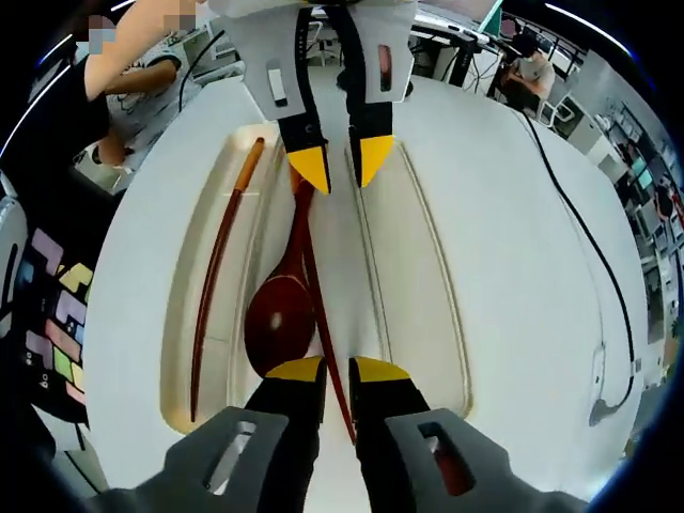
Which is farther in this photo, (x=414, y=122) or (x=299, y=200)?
(x=414, y=122)

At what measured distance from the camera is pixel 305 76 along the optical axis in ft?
0.28

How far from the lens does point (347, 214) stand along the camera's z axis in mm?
160

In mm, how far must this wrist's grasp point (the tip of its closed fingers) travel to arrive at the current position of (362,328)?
13

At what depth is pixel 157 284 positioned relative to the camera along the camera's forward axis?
5.30 inches

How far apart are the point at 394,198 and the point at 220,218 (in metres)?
0.14

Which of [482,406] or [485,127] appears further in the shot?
[485,127]

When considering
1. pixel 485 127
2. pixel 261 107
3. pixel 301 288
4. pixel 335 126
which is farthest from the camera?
pixel 485 127

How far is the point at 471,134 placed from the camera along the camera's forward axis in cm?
21.3

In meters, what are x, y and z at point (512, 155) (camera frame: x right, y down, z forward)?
(0.226, -0.132, 0.206)

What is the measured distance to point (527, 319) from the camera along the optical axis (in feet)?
0.42

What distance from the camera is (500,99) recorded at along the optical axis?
1140mm

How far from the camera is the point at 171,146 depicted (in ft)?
0.66

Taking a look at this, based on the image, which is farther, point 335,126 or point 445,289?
point 335,126

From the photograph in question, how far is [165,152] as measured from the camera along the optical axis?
0.647 feet

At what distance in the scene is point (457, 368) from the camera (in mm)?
119

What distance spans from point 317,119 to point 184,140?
0.21 m

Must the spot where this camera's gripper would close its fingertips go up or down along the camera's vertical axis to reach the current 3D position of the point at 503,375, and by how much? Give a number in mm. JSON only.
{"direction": "down", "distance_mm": 31}

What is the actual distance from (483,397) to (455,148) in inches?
9.15

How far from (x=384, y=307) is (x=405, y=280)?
0.91 inches

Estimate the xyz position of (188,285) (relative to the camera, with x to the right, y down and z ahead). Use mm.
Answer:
(-108, 21, 136)

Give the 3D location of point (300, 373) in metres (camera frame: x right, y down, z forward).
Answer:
(-0.016, 0.050, 0.086)

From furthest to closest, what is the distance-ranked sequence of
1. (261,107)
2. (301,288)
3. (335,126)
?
(335,126)
(301,288)
(261,107)

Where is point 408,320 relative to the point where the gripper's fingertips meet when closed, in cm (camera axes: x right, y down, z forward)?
(3.2, -1.6, 0.4)

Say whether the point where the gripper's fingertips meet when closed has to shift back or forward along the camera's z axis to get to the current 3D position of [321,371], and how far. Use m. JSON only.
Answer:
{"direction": "back", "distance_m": 0.036}

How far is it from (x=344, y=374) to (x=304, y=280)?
0.201 ft
